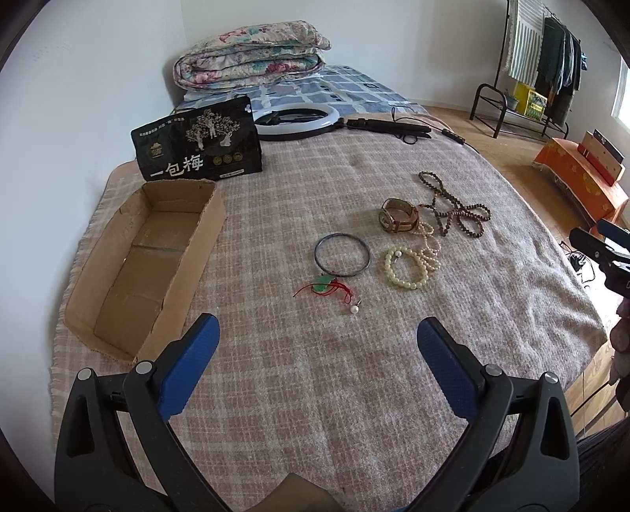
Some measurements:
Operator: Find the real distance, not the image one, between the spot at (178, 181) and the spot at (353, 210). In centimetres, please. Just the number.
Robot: 26.9
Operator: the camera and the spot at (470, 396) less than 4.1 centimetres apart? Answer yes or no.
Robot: No.
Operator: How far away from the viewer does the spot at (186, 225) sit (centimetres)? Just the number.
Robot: 33.7
